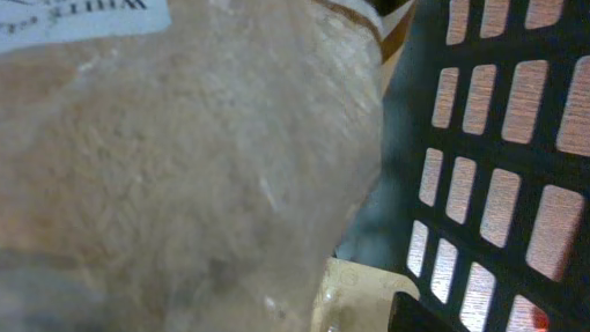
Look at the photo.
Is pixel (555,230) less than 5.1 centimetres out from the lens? No.
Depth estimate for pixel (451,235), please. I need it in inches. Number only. 6.1
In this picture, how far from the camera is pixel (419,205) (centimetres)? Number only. 18.3
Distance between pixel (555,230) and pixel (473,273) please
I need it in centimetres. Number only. 4.0
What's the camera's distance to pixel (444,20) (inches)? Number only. 6.4
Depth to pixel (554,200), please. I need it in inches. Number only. 4.3
